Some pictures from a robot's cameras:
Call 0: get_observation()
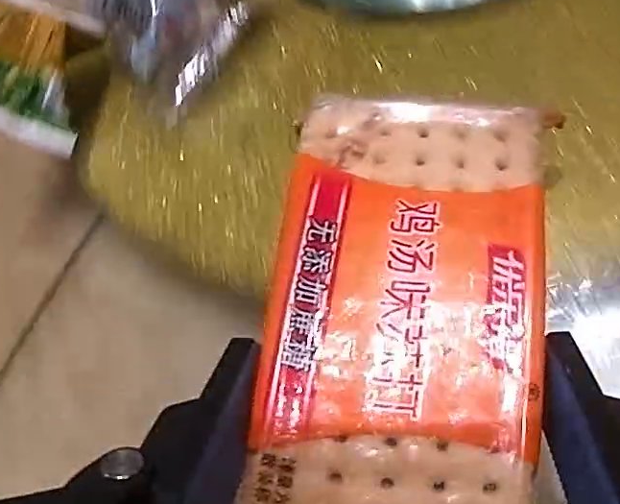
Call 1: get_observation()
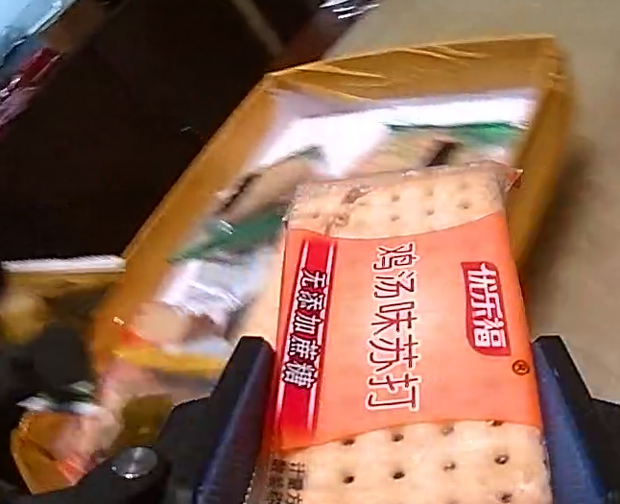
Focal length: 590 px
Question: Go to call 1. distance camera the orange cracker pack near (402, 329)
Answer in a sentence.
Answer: The estimated depth of the orange cracker pack near (402, 329) from the camera is 113 mm.

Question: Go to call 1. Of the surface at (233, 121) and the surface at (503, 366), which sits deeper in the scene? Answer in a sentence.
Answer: Of the pair the surface at (233, 121) and the surface at (503, 366), the one farther out is the surface at (233, 121).

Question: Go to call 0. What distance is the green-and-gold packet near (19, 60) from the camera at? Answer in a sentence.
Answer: The camera is separated from the green-and-gold packet near (19, 60) by 164 mm.

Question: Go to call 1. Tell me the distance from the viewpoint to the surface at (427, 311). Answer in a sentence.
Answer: The range from the camera to the surface at (427, 311) is 114 mm.

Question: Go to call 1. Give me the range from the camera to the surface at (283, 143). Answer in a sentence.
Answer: The surface at (283, 143) appears at a camera distance of 412 mm.

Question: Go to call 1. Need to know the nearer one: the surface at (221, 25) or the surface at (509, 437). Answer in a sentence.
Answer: Looking at the surface at (221, 25) and the surface at (509, 437), the camera sits closer to the surface at (509, 437).

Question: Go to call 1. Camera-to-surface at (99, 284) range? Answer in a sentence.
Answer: The camera is separated from the surface at (99, 284) by 196 mm.

